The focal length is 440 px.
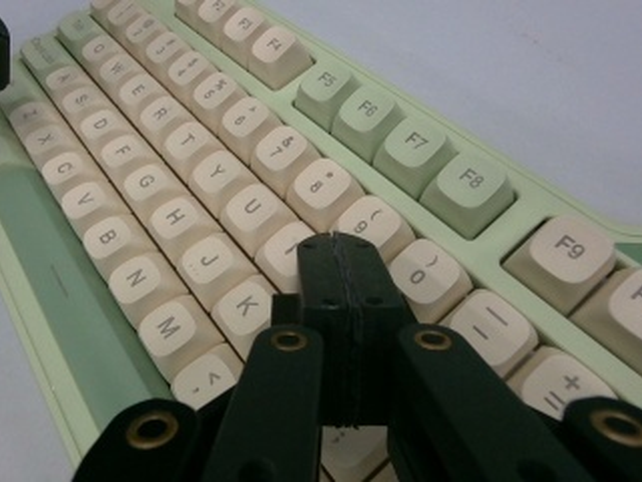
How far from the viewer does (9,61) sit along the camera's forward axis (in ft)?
0.453

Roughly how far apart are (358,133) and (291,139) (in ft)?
0.065

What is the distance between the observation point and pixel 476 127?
0.175 meters

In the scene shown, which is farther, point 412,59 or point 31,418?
point 412,59

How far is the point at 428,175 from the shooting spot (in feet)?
0.396

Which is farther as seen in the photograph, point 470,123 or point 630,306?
point 470,123

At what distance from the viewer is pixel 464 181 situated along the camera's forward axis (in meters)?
0.115

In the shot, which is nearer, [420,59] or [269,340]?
[269,340]

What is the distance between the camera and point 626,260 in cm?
10.1

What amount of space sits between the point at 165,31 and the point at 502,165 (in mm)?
139

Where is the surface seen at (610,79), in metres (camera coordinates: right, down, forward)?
(0.116, -0.065, 0.181)

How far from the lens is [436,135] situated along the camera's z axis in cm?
12.2

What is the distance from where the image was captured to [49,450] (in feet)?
0.408

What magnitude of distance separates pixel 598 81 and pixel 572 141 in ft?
0.119

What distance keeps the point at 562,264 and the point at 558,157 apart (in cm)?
7.8

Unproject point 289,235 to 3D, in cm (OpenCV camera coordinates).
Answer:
(-0.9, -0.1, 11.9)

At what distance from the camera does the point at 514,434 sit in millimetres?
52

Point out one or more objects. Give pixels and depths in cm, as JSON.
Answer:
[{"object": "keyboard", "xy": [201, 169], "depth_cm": 13.5}]
